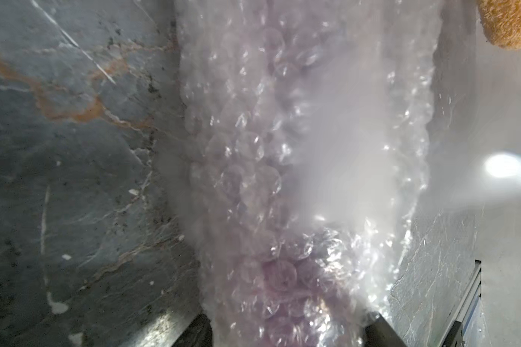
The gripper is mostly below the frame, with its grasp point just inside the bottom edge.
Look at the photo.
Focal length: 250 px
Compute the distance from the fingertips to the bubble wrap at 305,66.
8.7cm

